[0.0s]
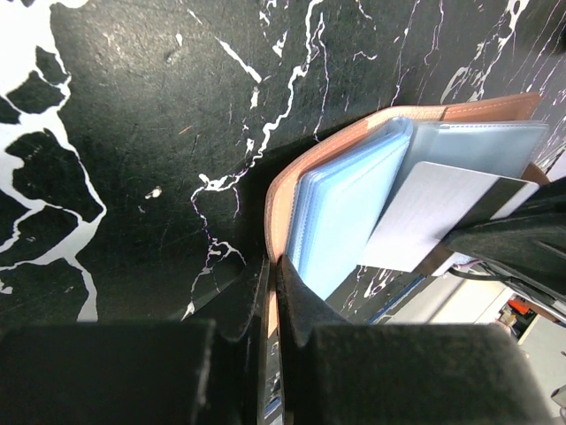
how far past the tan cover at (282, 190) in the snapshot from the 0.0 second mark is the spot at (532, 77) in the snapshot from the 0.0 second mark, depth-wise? Approximately 0.14 m.
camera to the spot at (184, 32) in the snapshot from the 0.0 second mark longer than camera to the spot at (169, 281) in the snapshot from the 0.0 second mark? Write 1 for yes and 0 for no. 0
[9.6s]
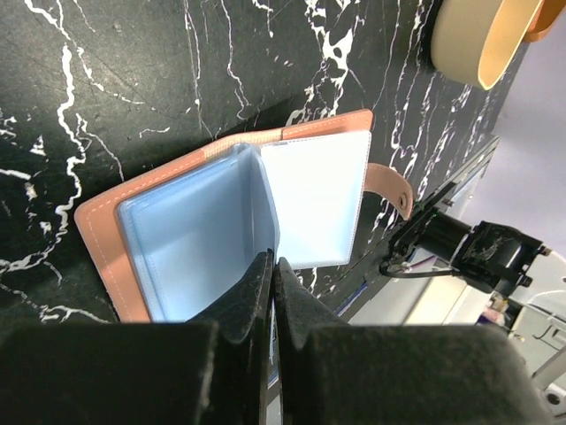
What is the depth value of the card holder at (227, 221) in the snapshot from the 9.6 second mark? Approximately 0.18 m.
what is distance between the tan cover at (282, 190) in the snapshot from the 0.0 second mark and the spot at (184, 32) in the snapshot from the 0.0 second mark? Approximately 0.06 m.
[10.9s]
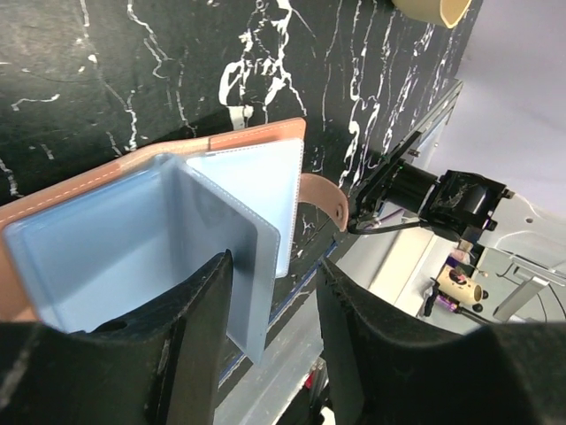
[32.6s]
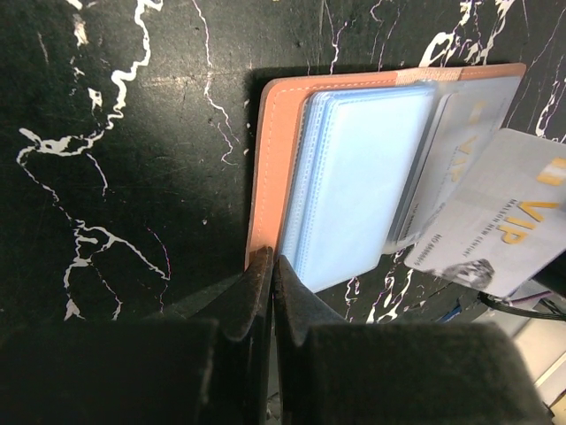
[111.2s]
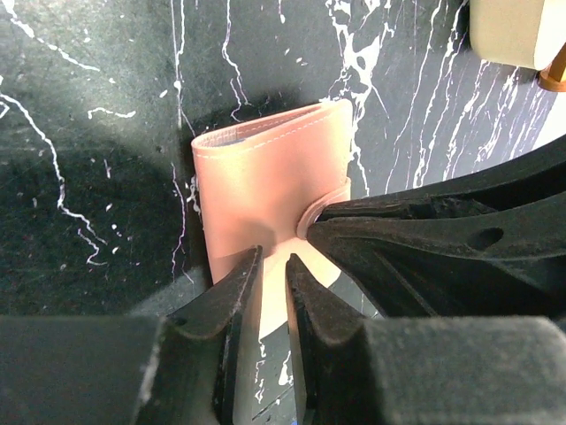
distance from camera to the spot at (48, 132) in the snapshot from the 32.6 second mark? Approximately 0.08 m.
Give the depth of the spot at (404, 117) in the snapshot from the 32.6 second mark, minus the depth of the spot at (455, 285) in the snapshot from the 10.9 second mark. -2.35 m.
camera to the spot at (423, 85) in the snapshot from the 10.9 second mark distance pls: Approximately 0.46 m.
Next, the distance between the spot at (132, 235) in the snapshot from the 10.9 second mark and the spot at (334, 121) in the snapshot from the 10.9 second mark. Approximately 0.19 m.
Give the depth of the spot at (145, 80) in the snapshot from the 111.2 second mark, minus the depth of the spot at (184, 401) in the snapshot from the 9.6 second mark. 0.07 m.
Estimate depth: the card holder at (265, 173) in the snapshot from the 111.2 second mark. Approximately 0.13 m.
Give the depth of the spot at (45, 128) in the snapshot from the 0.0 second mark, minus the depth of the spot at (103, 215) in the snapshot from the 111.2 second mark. -0.04 m.
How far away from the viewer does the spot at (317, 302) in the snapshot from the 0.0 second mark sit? Approximately 0.09 m.
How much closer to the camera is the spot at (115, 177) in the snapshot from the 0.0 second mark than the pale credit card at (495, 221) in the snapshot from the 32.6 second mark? 0.07 m.
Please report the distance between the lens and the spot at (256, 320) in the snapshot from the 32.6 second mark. Approximately 0.08 m.
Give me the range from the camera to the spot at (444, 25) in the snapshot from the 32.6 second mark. Approximately 0.14 m.
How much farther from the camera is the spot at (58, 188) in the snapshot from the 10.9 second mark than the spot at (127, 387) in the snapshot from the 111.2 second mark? 0.09 m.
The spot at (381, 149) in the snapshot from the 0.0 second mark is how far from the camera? Approximately 0.14 m.
